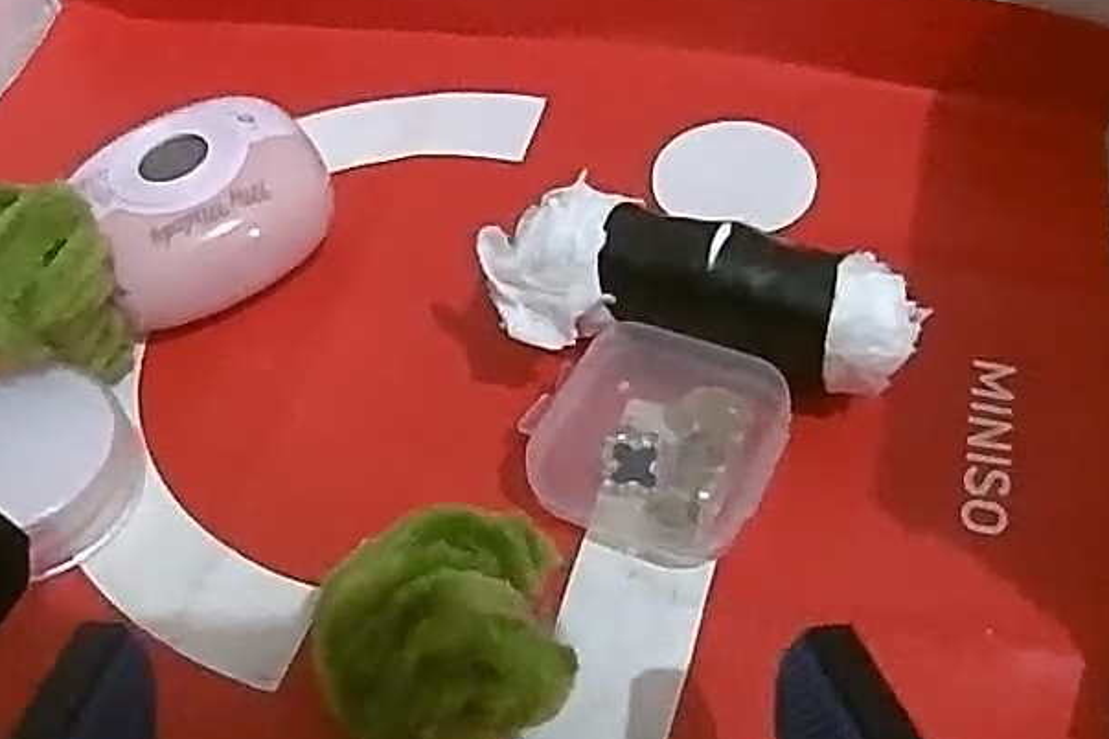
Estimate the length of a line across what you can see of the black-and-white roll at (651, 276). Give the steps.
Real size ~ 6.8 cm
Edges: (478, 250), (924, 319)
Size in the image = sqrt((924 - 478)**2 + (319 - 250)**2) = 451 px
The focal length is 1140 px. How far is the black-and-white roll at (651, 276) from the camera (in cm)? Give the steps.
Distance = focal length * real size / size in the image = 1140 * 6.8 / 451 = 17.2 cm
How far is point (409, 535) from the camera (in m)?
0.145
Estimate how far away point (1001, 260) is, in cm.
18.9
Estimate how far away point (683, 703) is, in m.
0.146
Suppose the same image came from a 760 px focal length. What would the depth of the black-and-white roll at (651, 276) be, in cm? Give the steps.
Distance = focal length * real size / size in the image = 760 * 6.8 / 451 = 11.5 cm
